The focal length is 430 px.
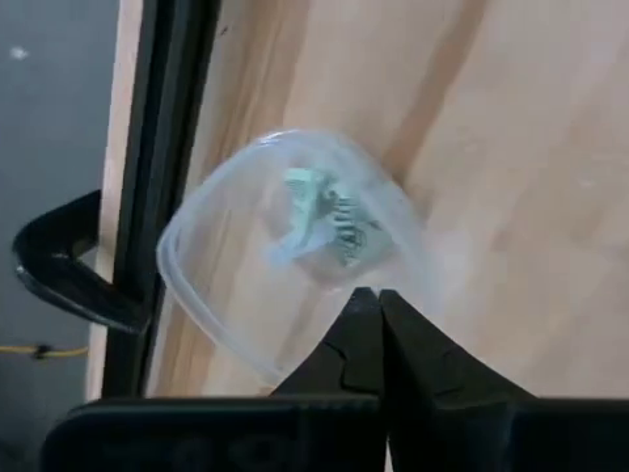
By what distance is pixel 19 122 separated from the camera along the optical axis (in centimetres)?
136.9

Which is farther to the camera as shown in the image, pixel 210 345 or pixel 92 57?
pixel 92 57

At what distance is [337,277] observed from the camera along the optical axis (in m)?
0.198

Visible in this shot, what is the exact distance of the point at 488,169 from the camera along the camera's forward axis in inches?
6.22

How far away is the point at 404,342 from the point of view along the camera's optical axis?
0.244 ft

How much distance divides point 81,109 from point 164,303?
49.07 inches

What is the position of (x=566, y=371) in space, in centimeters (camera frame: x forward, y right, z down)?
(18.1, 11.3, 6.1)

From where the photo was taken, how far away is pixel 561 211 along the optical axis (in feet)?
0.508

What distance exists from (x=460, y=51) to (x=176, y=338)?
0.212 m

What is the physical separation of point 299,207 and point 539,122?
0.100m

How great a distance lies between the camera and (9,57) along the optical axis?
1274mm

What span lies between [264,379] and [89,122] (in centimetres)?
127.5

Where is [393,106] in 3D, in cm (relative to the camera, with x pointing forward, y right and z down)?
(16.0, 3.0, -4.9)

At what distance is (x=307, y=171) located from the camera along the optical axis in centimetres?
17.8

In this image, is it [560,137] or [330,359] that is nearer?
[330,359]

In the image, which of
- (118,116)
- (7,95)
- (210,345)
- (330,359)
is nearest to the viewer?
(330,359)

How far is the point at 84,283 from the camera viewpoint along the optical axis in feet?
0.710
